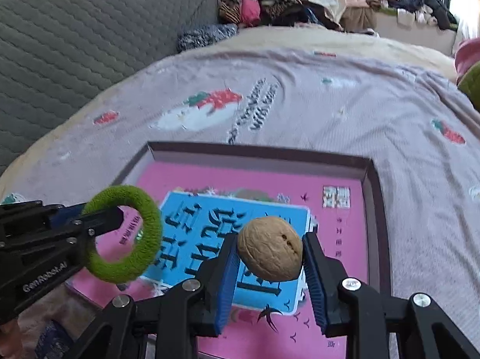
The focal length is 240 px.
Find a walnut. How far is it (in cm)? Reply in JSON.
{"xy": [271, 248], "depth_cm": 10.1}
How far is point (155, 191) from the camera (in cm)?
27.6
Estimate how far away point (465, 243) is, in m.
0.192
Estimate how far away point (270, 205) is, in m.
0.254
